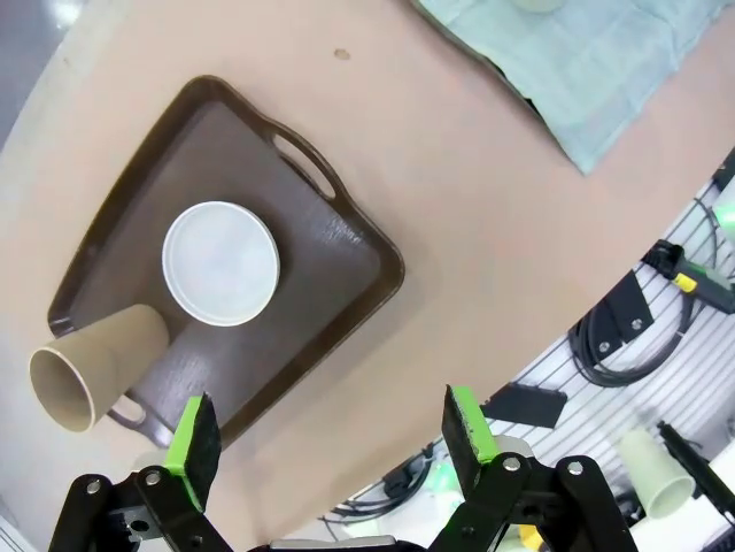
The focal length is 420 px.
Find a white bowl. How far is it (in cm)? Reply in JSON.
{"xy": [219, 262], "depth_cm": 36.6}
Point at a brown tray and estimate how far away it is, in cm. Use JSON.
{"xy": [334, 230], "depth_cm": 39.5}
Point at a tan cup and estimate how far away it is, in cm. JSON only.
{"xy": [98, 362], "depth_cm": 30.6}
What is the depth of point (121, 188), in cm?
38.6
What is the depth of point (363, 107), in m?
0.366
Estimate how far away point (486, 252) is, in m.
0.390
